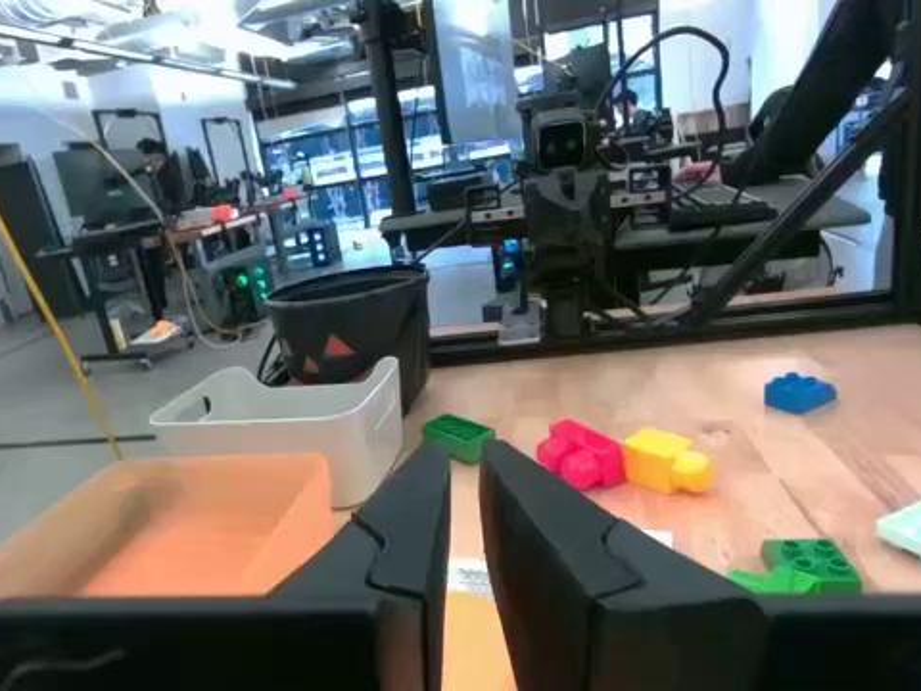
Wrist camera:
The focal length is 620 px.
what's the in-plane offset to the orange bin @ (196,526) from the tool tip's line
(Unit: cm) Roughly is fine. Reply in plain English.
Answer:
Needs 17 centimetres to the left and 24 centimetres down to point at the orange bin @ (196,526).
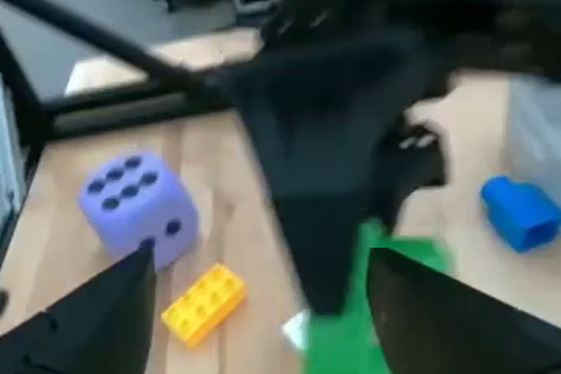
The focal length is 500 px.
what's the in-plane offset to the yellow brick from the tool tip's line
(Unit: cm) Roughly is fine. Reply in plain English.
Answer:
Needs 1 centimetre to the left and 17 centimetres down to point at the yellow brick.
